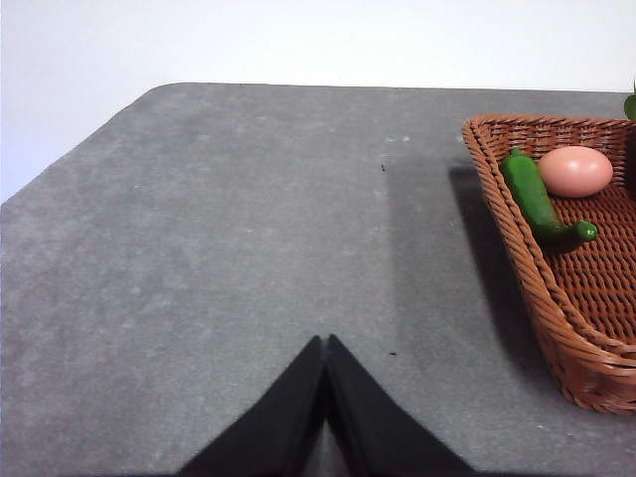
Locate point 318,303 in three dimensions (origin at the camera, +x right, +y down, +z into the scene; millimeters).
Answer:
(-5, 43, 303)

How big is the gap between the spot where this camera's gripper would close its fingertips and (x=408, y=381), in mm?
145

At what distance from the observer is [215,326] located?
28.5 centimetres

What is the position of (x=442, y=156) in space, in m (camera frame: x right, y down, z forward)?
(0.128, -0.090, 0.494)

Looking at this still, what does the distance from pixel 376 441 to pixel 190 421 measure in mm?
185

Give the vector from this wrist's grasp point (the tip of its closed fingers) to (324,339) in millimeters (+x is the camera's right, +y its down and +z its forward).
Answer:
(-2, 29, 142)

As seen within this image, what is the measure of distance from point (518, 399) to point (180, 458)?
0.17 meters

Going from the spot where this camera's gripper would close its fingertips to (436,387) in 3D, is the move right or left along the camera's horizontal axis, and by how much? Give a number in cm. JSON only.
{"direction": "right", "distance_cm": 6.0}

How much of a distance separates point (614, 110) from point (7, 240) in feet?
2.35

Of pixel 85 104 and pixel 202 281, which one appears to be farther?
pixel 85 104

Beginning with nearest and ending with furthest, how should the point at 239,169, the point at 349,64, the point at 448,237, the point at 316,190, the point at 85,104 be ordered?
the point at 448,237 < the point at 316,190 < the point at 239,169 < the point at 349,64 < the point at 85,104

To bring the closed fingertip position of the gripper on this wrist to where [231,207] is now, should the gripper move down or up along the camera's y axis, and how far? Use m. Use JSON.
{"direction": "up", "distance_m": 0.058}

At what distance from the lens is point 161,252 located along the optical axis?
0.35m

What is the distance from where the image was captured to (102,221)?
38.4cm

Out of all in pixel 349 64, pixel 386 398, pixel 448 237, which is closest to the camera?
pixel 386 398

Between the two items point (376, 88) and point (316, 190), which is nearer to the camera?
point (316, 190)

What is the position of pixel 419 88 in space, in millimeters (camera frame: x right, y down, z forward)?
(145, -231, 695)

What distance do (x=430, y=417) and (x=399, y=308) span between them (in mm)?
80

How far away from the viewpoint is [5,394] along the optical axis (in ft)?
0.80

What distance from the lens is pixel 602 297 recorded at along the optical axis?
0.964 feet

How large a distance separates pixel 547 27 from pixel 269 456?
2.457 feet

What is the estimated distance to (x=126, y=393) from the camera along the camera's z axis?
24.4cm

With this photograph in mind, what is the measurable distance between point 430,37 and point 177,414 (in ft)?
2.05

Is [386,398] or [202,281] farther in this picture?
[202,281]

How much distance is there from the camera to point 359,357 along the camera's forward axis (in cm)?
26.5

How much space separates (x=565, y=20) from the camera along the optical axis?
64.6cm

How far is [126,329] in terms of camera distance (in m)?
0.28
